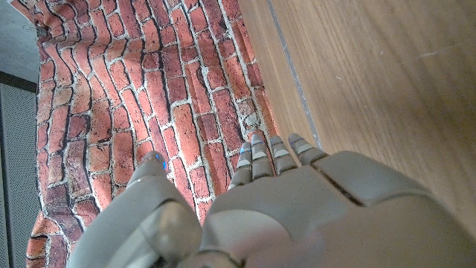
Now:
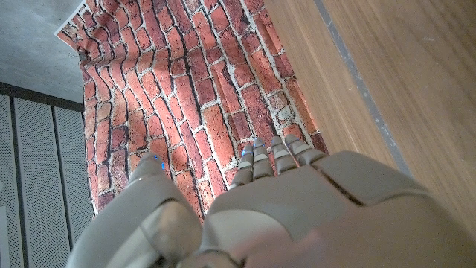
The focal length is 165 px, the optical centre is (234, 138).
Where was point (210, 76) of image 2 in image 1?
[184, 75]
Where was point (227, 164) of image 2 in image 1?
[193, 163]
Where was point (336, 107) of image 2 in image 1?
[290, 120]
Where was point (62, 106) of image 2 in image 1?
[12, 84]
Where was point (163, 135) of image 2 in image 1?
[129, 128]
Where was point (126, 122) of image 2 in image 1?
[89, 111]
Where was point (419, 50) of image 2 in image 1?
[334, 84]
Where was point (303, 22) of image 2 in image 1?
[268, 40]
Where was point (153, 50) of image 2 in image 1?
[126, 39]
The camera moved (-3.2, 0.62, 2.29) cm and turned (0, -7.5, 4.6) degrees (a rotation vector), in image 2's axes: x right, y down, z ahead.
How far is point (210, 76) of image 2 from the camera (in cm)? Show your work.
Same point in image 1: (184, 75)
Lens distortion: small, but non-square pixels can throw off triangulation
Depth ~ 56.6 cm
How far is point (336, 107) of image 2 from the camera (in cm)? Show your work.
Same point in image 1: (290, 120)
Lens distortion: small
Corrected for the turn = (290, 120) rotated by (0, 7.5, -4.6) degrees = (314, 113)
Shift in x = 314 - 336 = -22 px
Pixels from centre = 314 - 234 = 80 px
Depth = (focal length * move right - pixels from centre * move ahead) / shift = (165 * (-3.2) - 80 * 2.29) / (-22) = (-528 - 183.2) / (-22) = -711.2 / (-22) = 32.3 cm
